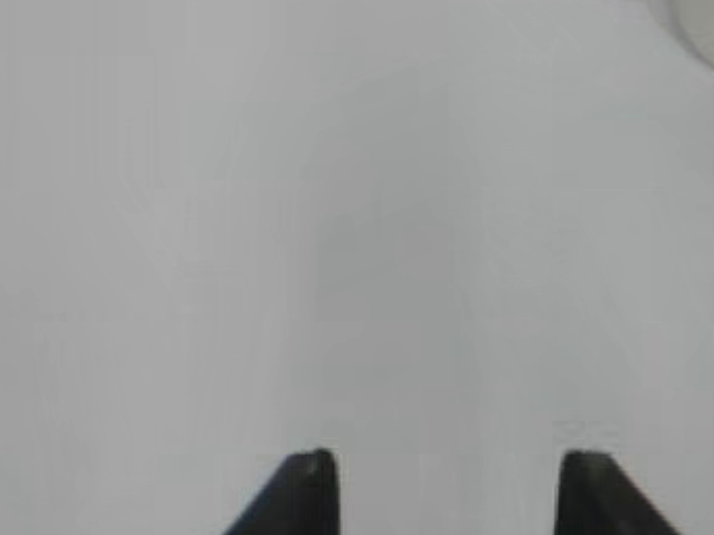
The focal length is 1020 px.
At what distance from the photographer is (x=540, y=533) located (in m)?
0.297

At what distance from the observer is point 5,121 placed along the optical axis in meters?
0.453

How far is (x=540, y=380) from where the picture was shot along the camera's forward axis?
13.05 inches

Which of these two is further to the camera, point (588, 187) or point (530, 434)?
point (588, 187)

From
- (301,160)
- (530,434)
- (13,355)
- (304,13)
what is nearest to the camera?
(530,434)

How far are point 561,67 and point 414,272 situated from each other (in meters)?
0.130

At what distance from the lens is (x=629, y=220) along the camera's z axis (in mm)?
373

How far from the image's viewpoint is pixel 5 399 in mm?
354

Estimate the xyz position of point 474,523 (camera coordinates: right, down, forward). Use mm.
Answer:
(35, 76, 302)

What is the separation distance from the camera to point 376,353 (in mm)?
347

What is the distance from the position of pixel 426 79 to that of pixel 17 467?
22.7 centimetres

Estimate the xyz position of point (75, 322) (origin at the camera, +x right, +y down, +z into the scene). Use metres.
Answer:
(-0.100, 0.020, 0.372)

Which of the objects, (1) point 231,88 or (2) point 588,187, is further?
(1) point 231,88

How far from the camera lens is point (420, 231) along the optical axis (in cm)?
38.2

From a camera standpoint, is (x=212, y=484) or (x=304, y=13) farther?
(x=304, y=13)

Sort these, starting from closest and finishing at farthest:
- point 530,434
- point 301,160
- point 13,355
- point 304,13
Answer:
point 530,434 → point 13,355 → point 301,160 → point 304,13

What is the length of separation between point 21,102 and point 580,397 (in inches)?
11.09

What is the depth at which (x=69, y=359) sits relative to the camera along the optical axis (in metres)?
0.361

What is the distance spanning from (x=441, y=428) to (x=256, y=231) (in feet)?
0.374

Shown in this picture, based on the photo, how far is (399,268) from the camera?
0.371m

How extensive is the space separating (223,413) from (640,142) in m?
0.194

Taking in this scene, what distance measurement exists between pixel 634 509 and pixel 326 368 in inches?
9.82

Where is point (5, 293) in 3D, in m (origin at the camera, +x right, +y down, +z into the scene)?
(-0.129, 0.009, 0.386)
